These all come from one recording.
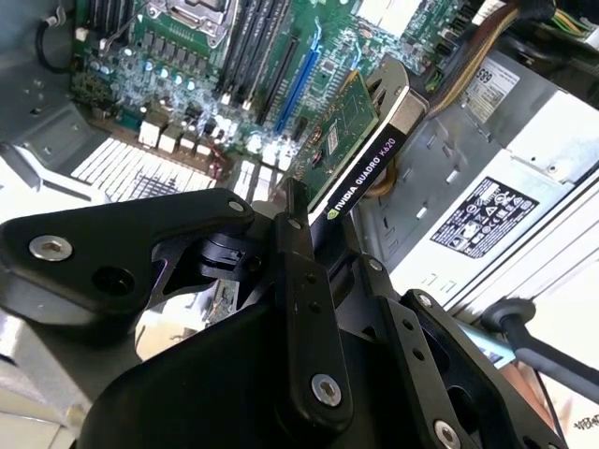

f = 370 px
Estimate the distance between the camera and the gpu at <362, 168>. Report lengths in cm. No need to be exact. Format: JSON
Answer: {"answer_cm": 13}
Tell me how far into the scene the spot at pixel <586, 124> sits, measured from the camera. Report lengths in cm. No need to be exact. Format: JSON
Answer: {"answer_cm": 23}
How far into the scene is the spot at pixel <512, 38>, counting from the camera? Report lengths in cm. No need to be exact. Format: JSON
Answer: {"answer_cm": 27}
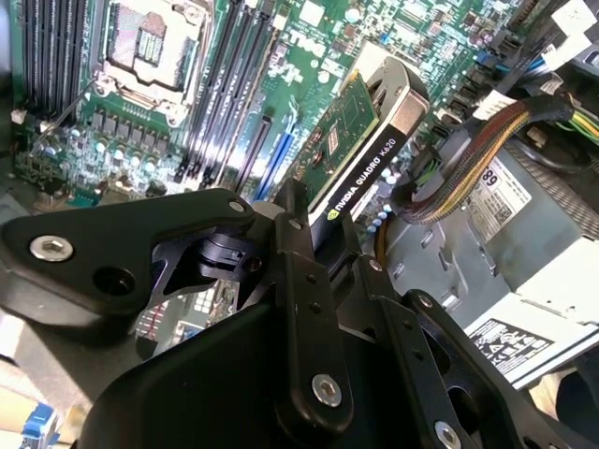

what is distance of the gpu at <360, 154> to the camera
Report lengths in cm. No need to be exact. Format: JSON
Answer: {"answer_cm": 12}
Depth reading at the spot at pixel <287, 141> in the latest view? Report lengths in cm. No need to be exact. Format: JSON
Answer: {"answer_cm": 30}
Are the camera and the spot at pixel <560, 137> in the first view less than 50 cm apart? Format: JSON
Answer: {"answer": true}
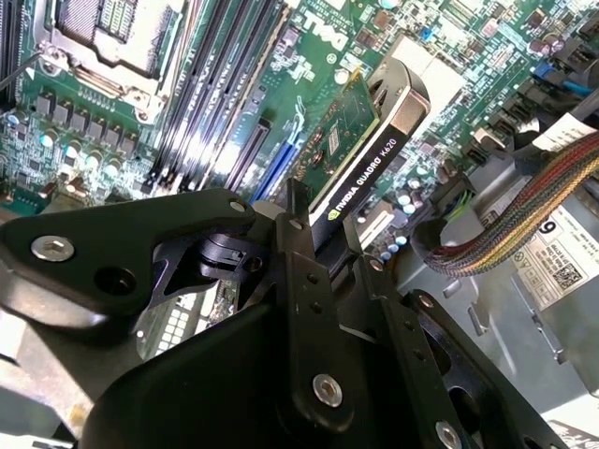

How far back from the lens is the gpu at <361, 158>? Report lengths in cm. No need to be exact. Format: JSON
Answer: {"answer_cm": 13}
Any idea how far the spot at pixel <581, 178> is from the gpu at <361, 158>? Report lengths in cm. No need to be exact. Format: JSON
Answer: {"answer_cm": 11}
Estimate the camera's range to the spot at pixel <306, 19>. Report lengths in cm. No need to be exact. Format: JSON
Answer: {"answer_cm": 20}
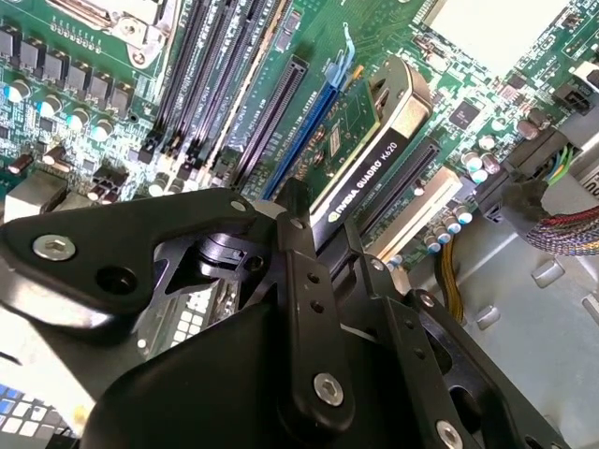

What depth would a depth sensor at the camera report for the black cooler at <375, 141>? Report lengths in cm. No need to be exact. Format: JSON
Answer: {"answer_cm": 12}
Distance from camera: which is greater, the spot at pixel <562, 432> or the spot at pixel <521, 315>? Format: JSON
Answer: {"answer": "spot at pixel <521, 315>"}
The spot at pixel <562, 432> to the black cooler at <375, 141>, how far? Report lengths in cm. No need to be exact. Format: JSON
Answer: {"answer_cm": 14}
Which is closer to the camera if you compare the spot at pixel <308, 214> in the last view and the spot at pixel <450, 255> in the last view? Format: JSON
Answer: {"answer": "spot at pixel <308, 214> in the last view"}
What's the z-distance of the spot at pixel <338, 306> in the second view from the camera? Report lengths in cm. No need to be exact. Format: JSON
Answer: {"answer_cm": 12}
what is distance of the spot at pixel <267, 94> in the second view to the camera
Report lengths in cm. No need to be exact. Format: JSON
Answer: {"answer_cm": 28}
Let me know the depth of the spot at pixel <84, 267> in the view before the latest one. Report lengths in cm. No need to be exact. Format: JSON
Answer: {"answer_cm": 6}
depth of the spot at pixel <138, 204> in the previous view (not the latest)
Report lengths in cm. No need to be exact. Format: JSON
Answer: {"answer_cm": 9}
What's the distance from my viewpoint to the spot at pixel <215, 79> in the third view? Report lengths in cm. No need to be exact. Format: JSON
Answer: {"answer_cm": 21}
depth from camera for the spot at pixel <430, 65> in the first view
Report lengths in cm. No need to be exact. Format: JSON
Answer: {"answer_cm": 34}
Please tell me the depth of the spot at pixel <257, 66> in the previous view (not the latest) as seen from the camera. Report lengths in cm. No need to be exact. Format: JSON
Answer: {"answer_cm": 21}
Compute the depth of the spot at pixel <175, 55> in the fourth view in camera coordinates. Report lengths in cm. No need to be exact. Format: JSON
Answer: {"answer_cm": 17}
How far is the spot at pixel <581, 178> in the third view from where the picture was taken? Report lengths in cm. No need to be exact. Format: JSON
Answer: {"answer_cm": 16}
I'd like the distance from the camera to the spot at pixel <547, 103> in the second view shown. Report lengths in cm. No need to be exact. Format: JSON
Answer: {"answer_cm": 21}
